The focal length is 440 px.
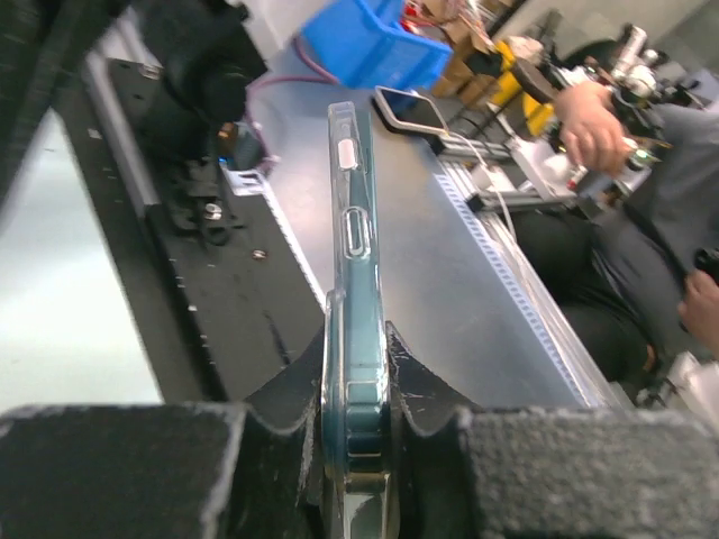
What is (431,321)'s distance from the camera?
50.4 centimetres

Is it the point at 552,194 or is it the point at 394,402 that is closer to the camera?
the point at 394,402

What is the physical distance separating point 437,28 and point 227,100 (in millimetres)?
3796

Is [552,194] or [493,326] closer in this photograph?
[493,326]

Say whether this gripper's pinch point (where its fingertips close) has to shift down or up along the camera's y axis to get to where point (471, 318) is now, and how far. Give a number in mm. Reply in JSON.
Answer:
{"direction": "down", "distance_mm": 40}

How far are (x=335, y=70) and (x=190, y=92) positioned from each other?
1.355 feet

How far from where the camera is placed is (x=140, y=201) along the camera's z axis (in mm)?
356

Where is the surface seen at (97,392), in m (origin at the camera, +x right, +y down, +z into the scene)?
(-0.164, 0.074, 0.268)

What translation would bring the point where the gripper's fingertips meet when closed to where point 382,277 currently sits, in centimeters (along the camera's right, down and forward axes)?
(2.3, -1.2, 34.4)

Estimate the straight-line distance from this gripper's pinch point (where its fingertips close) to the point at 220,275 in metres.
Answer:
0.24

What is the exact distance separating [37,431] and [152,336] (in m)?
0.30

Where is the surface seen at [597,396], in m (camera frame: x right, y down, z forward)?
(0.346, 0.184, 0.645)

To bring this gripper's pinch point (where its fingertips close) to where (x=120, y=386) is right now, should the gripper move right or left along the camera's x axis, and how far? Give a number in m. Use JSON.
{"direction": "left", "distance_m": 0.153}

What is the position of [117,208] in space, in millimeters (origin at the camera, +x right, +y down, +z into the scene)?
(-195, -51, 346)

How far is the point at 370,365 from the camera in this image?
0.294ft

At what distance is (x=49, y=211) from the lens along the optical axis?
31.2 cm

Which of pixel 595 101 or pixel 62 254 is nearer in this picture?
pixel 62 254

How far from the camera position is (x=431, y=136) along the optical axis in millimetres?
762

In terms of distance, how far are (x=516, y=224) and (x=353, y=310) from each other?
76.7 centimetres

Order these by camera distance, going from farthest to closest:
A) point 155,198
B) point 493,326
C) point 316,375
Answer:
1. point 493,326
2. point 155,198
3. point 316,375

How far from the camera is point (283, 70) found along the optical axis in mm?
611

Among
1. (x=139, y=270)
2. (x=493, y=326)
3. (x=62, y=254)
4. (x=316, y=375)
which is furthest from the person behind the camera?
(x=493, y=326)

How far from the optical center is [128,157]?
1.203 ft

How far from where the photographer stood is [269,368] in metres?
0.34

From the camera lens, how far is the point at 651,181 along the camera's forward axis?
90.7cm

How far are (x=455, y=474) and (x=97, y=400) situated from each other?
0.29 meters

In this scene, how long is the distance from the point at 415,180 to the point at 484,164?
0.635 ft
